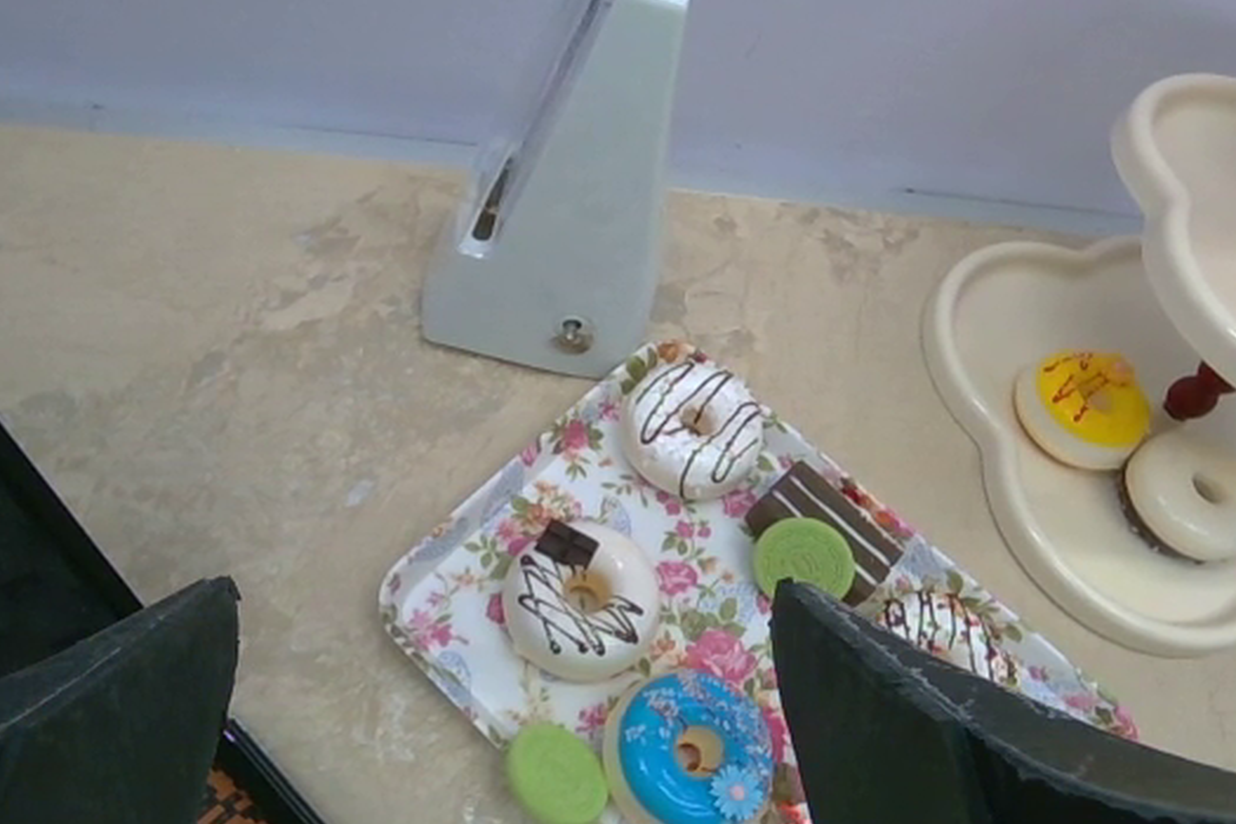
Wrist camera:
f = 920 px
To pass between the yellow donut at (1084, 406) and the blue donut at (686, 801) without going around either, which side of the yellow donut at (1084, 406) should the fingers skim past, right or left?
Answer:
left
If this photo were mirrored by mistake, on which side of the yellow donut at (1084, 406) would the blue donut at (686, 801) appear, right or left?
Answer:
right
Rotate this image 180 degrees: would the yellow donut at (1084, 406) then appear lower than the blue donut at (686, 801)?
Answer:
yes
